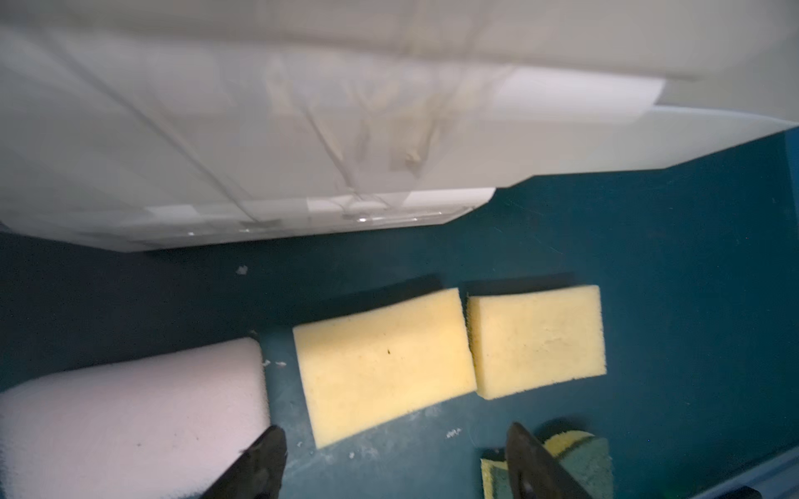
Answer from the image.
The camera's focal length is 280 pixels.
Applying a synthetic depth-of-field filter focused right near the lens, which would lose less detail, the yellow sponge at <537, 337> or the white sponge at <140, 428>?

The white sponge

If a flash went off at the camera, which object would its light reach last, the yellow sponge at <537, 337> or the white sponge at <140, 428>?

The yellow sponge

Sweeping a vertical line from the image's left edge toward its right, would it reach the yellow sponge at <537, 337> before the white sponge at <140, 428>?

No

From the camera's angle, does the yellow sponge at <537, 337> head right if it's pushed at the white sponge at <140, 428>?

No

